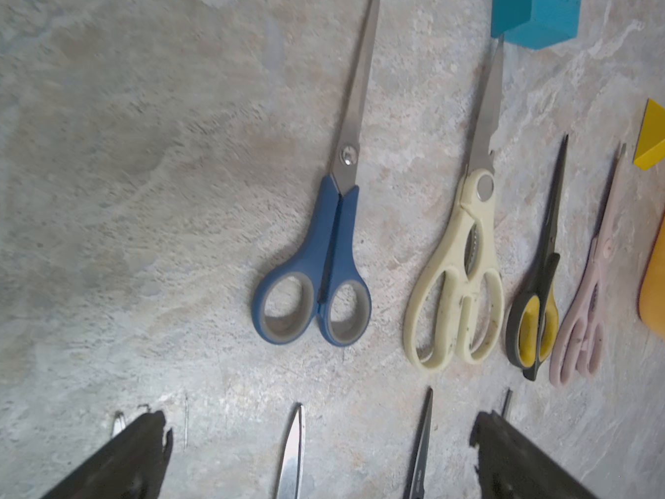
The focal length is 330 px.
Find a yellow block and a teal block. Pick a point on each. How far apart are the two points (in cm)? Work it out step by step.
Yellow block: at (658, 135), depth ≈ 30.3 cm
Teal block: at (537, 10), depth ≈ 18.4 cm
Difference in the image plane ≈ 19.0 cm
Depth difference = 30.3 - 18.4 = 11.9 cm
Straight-line distance = sqrt(difference in the image plane^2 + depth difference^2) = sqrt(19.0^2 + 11.9^2) = 22.4 cm
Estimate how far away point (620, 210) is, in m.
0.32
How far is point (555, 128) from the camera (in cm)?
24.9
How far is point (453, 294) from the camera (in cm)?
20.3
